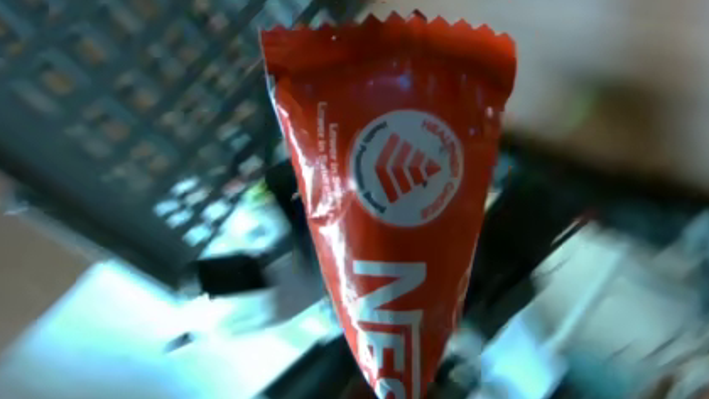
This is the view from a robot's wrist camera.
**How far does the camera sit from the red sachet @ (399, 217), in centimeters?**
Estimated at 7.6 cm.

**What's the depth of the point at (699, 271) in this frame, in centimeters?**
It's roughly 45.3 cm from the lens.

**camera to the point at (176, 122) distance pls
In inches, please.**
Approximately 14.4 in.

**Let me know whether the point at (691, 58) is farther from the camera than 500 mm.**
No

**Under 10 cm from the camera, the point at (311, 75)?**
Yes

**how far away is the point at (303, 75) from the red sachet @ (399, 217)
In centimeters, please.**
About 2.5 cm.

